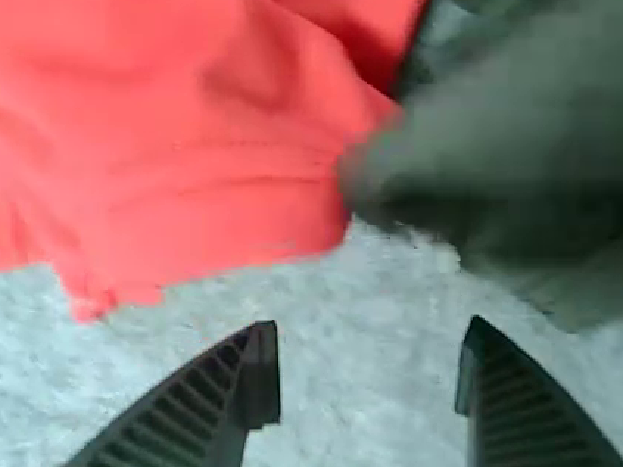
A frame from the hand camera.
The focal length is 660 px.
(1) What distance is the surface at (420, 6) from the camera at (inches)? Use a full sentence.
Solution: Along the camera's viewing axis, the surface at (420, 6) is 7.5 in out.
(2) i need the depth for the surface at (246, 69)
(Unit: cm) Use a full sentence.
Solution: The surface at (246, 69) appears at a camera distance of 14.0 cm.
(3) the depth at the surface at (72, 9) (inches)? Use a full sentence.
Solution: From the viewpoint of this photo, the surface at (72, 9) is 5.4 in away.
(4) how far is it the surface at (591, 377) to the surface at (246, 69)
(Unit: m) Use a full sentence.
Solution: The segment joining the surface at (591, 377) and the surface at (246, 69) has a length of 0.132 m.
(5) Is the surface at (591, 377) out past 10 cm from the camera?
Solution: yes
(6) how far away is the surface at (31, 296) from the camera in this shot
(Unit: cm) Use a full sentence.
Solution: The surface at (31, 296) sits 23.2 cm from the camera.
